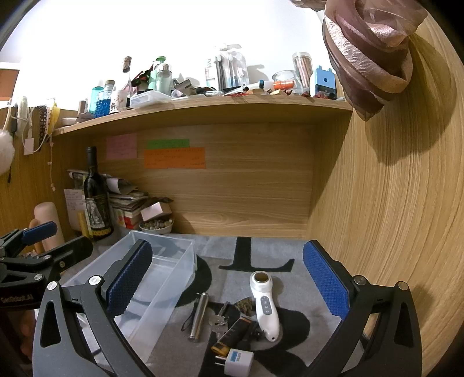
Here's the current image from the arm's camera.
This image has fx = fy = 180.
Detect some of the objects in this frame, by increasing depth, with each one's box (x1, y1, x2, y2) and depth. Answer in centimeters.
- clear plastic bin: [130, 90, 172, 108]; 26.2 cm
- white handheld beauty device: [250, 271, 280, 342]; 28.2 cm
- blue glass bottle: [95, 80, 115, 118]; 32.6 cm
- clear plastic bin: [64, 231, 196, 362]; 36.9 cm
- dark wine bottle: [83, 146, 113, 240]; 38.0 cm
- blue glass bottle: [88, 86, 104, 114]; 38.6 cm
- small white box: [141, 202, 172, 221]; 48.8 cm
- green sticky note: [147, 139, 190, 149]; 51.5 cm
- orange sticky note: [144, 147, 206, 169]; 51.7 cm
- pink sticky note: [106, 133, 137, 160]; 53.2 cm

